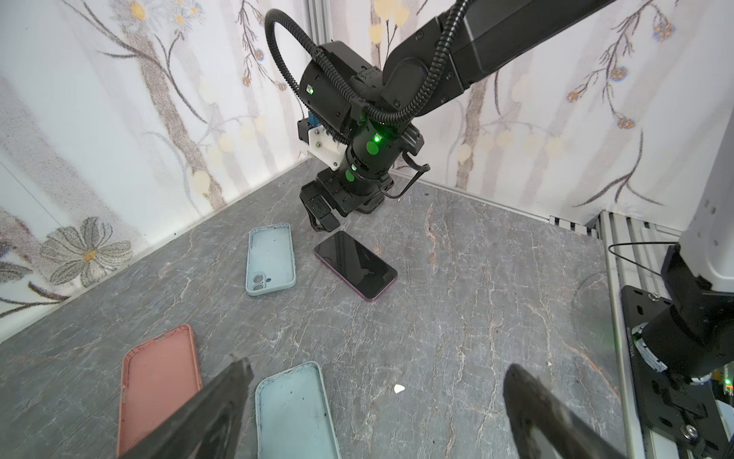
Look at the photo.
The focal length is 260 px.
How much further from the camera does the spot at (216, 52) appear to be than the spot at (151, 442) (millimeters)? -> 441 mm
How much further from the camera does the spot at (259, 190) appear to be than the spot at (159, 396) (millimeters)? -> 315 mm
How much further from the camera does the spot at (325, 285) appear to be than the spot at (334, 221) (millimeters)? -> 54 mm
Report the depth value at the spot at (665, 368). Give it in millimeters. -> 302 mm
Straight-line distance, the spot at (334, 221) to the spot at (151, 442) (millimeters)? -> 300 mm
